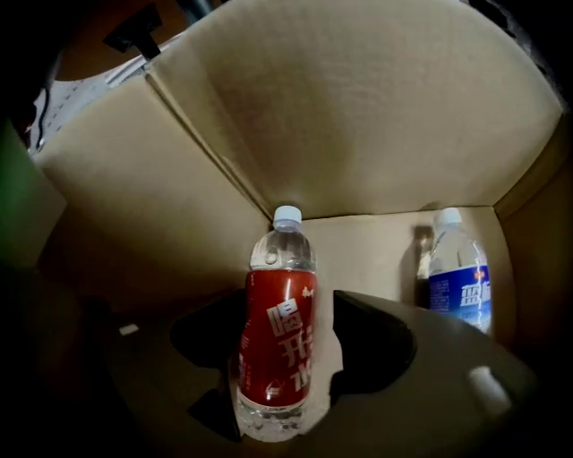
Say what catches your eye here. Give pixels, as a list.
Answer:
- blue-labelled bottle (458, 287)
- red-labelled bottle (279, 343)

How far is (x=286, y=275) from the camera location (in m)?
0.078
